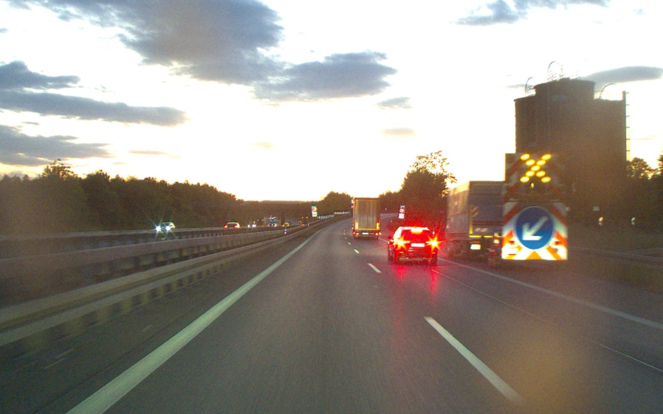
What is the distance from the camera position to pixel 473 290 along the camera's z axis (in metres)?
18.4

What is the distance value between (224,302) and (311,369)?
23.2 ft

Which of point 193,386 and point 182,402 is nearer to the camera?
point 182,402

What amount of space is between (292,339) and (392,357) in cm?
175

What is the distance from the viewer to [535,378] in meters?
7.82

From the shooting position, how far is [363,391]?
712cm

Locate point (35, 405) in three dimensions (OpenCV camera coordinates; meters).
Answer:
(-2.51, 1.60, 6.60)

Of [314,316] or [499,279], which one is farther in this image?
[499,279]

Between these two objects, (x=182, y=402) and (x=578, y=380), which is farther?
(x=578, y=380)

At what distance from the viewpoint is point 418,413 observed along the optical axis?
6340 millimetres

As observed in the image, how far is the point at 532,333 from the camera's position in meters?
11.2

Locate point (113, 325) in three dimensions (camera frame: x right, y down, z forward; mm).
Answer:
(-3196, 1663, 11436)

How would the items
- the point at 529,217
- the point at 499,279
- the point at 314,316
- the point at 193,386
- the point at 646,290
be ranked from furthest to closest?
the point at 529,217 > the point at 499,279 > the point at 646,290 > the point at 314,316 > the point at 193,386

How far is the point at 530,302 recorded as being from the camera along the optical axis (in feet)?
51.3

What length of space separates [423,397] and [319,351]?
260 cm

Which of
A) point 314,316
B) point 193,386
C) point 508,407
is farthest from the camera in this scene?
point 314,316

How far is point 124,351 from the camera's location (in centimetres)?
926

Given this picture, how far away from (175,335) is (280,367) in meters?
2.73

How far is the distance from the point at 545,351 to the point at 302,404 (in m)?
4.10

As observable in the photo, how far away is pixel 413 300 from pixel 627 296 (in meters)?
5.11

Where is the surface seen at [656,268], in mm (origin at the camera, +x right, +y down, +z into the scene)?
(8874, 1588, 20998)

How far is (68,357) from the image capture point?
355 inches

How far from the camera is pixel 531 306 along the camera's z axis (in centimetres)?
1494
